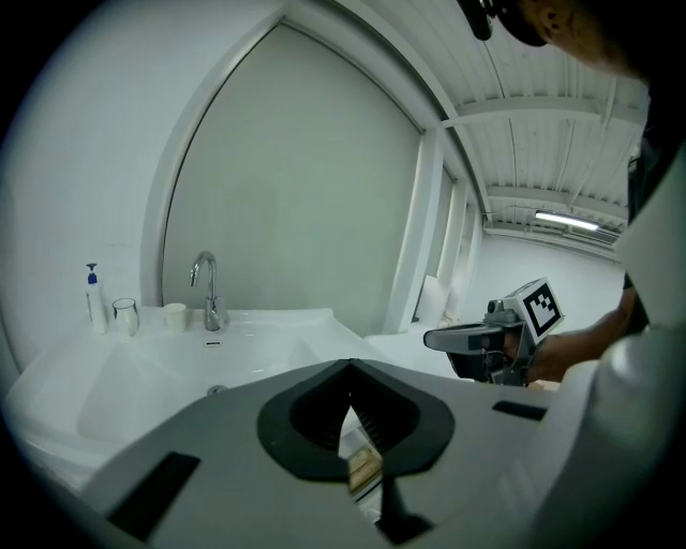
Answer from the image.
Q: Next: depth of the spot at (x=382, y=291) minus depth of the spot at (x=273, y=252).
A: ~61.2 centimetres
Q: What's the camera's distance to the spot at (x=256, y=346)?
A: ~48.9 centimetres
Q: Which one is less deep in the scene, the spot at (x=465, y=157) or the spot at (x=244, y=320)?
A: the spot at (x=244, y=320)
Q: Say the depth of the spot at (x=253, y=177).
A: ~58.8 centimetres
